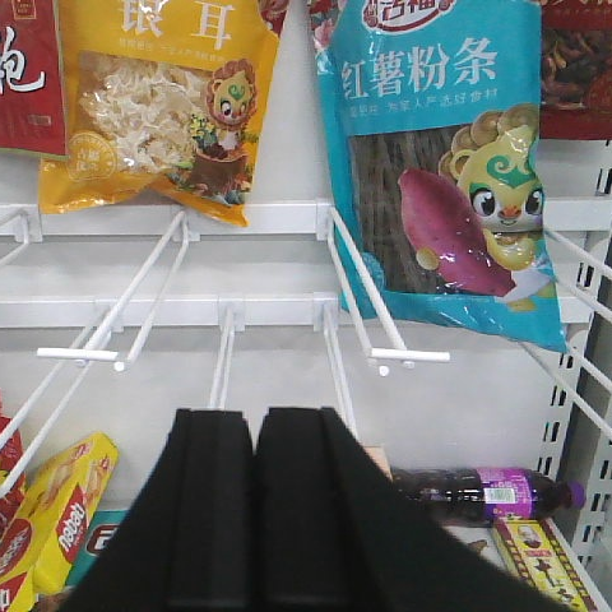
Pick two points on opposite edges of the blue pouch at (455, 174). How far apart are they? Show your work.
True size ≈ 17.1 cm
Edges: (331, 184), (533, 168)
Size in the image = √((533 - 331)² + (184 - 168)²) = 203 px
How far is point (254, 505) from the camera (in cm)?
9.2
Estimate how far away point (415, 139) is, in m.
0.487
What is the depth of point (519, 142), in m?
0.456
